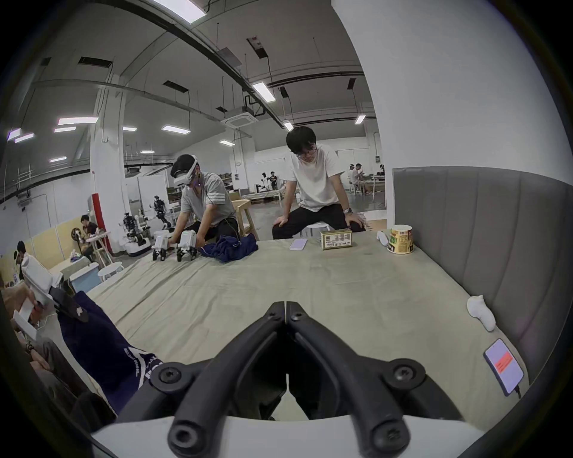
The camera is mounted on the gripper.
Subtracting the depth of the spot at (202, 183) from that of the spot at (265, 223) gives 2.72 m.
Subtracting the depth of the spot at (287, 167) from that of the spot at (258, 221) gives 2.90 m.
Subtracting the depth of the spot at (145, 230) from that of the spot at (321, 101) gives 4.43 m.
The camera is separated from the spot at (358, 109) by 7.38 m.
A straight line from the spot at (287, 167) to the spot at (258, 221) would be 3.00 m long.
The estimated distance from the spot at (145, 230) to the spot at (321, 101) is 9.72 m.
